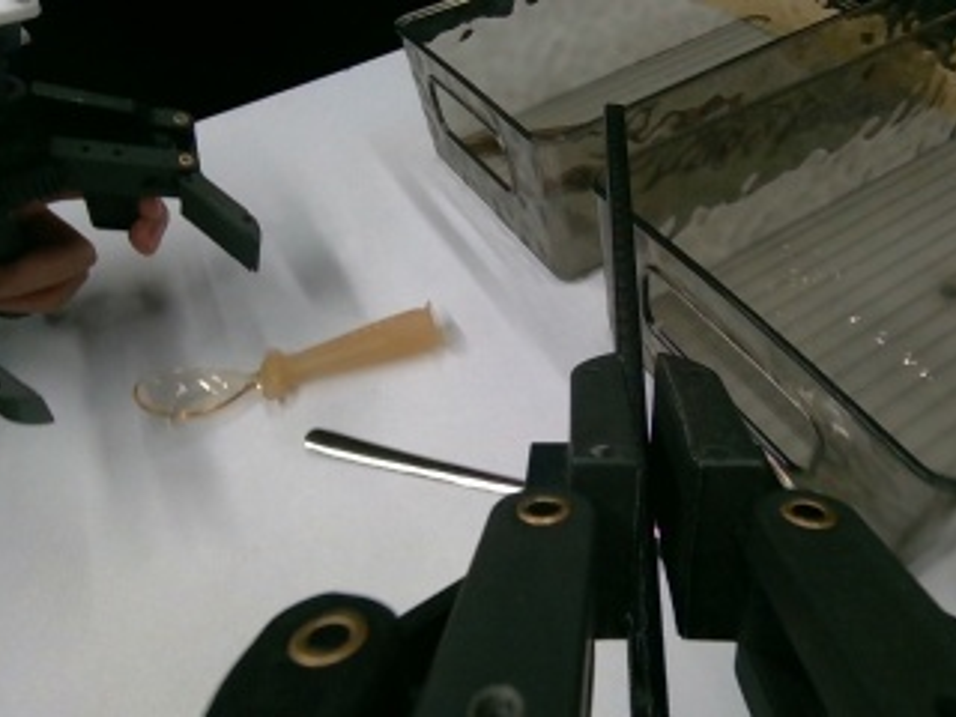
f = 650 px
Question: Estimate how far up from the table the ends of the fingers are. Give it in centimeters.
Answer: 11.9

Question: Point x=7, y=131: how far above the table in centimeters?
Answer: 10.6

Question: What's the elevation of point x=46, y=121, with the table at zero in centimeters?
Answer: 10.3

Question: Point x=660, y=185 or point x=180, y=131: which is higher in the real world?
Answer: point x=180, y=131

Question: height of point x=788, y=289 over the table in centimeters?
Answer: 0.0

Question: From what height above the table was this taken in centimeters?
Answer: 21.0

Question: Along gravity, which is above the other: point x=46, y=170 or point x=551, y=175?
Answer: point x=46, y=170

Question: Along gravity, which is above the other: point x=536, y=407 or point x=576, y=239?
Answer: point x=576, y=239

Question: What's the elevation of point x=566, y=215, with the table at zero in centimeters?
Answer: 3.9

